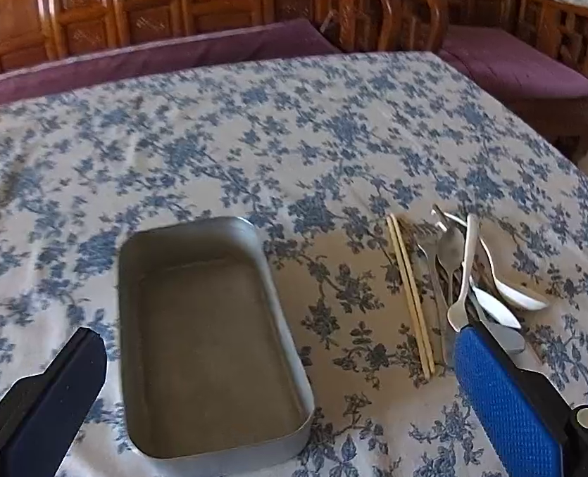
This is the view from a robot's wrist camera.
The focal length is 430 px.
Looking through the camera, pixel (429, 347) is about 34 cm away.
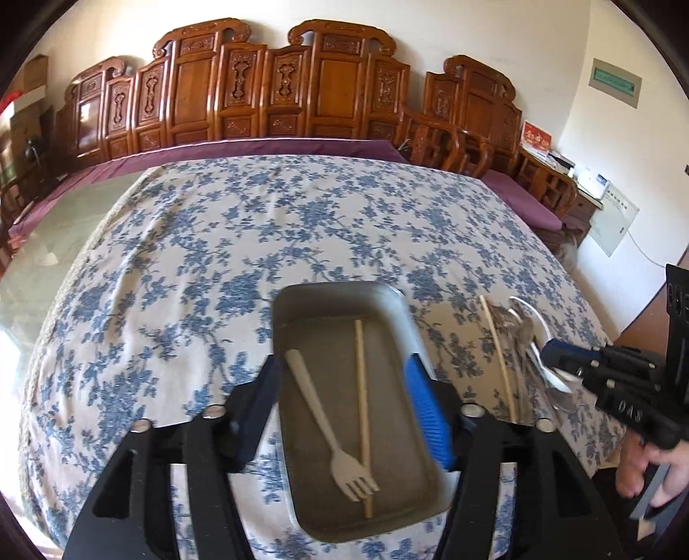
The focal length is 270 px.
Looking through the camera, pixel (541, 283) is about 40 cm away.
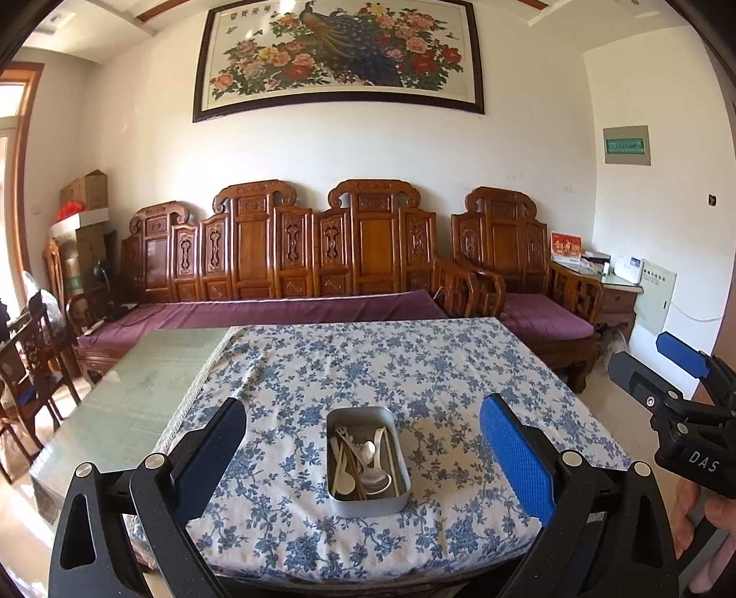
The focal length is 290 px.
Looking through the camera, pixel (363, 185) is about 157 cm away.
